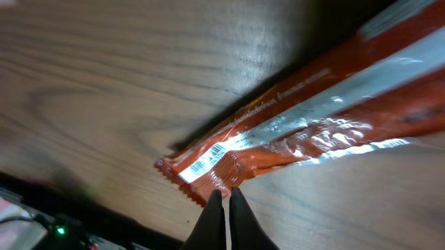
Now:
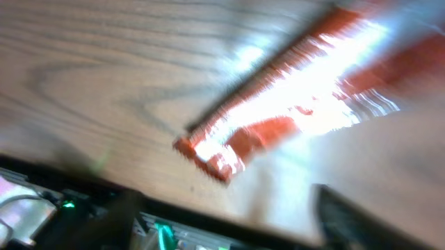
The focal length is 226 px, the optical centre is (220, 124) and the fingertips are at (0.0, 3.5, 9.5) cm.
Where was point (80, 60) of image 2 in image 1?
[76, 86]
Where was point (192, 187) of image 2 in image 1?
[188, 221]
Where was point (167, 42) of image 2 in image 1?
[161, 71]
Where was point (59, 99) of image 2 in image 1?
[55, 123]
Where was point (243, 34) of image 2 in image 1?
[238, 66]
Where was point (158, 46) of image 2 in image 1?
[152, 75]
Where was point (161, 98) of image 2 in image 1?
[155, 127]
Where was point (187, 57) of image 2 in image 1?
[181, 89]
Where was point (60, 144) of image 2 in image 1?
[57, 166]
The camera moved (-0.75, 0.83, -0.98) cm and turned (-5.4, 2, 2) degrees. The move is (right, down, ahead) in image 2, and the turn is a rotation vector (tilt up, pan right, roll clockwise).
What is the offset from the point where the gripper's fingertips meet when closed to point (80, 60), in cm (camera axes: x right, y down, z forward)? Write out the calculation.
Same point in image 1: (76, 86)
Lens distortion: small
Corrected for the turn = (76, 86) rotated by (5.4, -2, -2) degrees = (60, 68)
Shift in x = 60 - 80 = -20 px
Pixels from centre = 60 - 220 = -160 px
Depth = (focal length · move right - pixels from centre · move ahead) / shift = (226 · (-0.75) - (-160) · (-0.98)) / (-20) = (-169.5 - 156.8) / (-20) = -326.3 / (-20) = 16.3 cm
Right of the camera ≈ -10.2 cm
Down from the camera ≈ -4.7 cm
From the fingertips = (right, down, depth) - fingertips = (-10.2, -4.7, 16.3) - (0.0, 3.5, 9.5) = (-10.2, -8.2, 6.8) cm
Between the fingers? no
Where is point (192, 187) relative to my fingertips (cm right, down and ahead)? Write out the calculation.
Same point in image 1: (188, 221)
Lens distortion: small
Corrected for the turn = (188, 221) rotated by (5.4, -2, -2) degrees = (184, 198)
Shift in y = 198 - 187 = 11 px
Pixels from centre = 198 - 124 = 74 px
Depth = (focal length · move down - pixels from centre · move ahead) / shift = (226 · 0.83 - 74 · (-0.98)) / 11 = (187.58 - (-72.52)) / 11 = 260.1 / 11 = 23.6 cm
Right of the camera = (x - centre x) · depth / focal length = (192 - 220) · 23.6 / 226 = -2.9 cm
Down from the camera = (y - centre y) · depth / focal length = (187 - 124) · 23.6 / 226 = 6.6 cm
From the fingertips = (right, down, depth) - fingertips = (-2.9, 6.6, 23.6) - (0.0, 3.5, 9.5) = (-2.9, 3.1, 14.1) cm
Between the fingers? no
